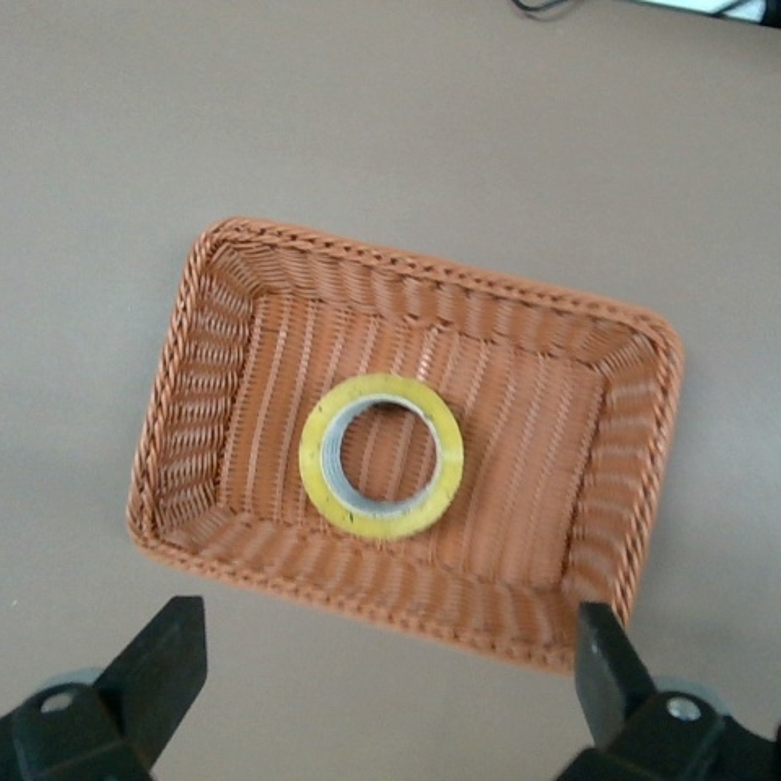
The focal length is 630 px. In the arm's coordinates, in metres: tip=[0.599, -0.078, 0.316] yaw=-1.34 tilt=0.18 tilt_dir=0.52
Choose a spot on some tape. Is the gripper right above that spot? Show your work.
Tape: pixel (363, 516)
Going straight down, the gripper lands at: (442, 515)
Offset right in the picture ≈ -0.052 m
Offset up in the picture ≈ 0.004 m
Picture right, in the arm's axes = (cos(yaw), sin(yaw)) = (cos(-1.34), sin(-1.34)) = (0.229, -0.973)
Picture up, in the arm's axes = (-sin(yaw), cos(yaw)) = (0.973, 0.229)
Move = offset right · picture right + offset up · picture up = -0.052 · (0.229, -0.973) + 0.004 · (0.973, 0.229) = (-0.008, 0.052) m
Target = tip + move = (0.599, -0.078) + (-0.008, 0.052) = (0.591, -0.026) m
Length of the move = √((-0.008)² + 0.052²) = 0.053 m
Lined up (within 0.02 m)? 0.053 ≥ 0.02, so no
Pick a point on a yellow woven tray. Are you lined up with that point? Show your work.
Yellow woven tray: pixel (558, 381)
Going straight down, the gripper lands at: (442, 515)
Offset right in the picture ≈ 0.091 m
Offset up in the picture ≈ 0.099 m
Picture right, in the arm's axes = (cos(yaw), sin(yaw)) = (cos(-1.34), sin(-1.34)) = (0.229, -0.973)
Picture up, in the arm's axes = (-sin(yaw), cos(yaw)) = (0.973, 0.229)
Move = offset right · picture right + offset up · picture up = 0.091 · (0.229, -0.973) + 0.099 · (0.973, 0.229) = (0.117, -0.066) m
Target = tip + move = (0.599, -0.078) + (0.117, -0.066) = (0.716, -0.144) m
Length of the move = √(0.117² + (-0.066)²) = 0.134 m
Lined up (within 0.02 m)? 0.134 ≥ 0.02, so no
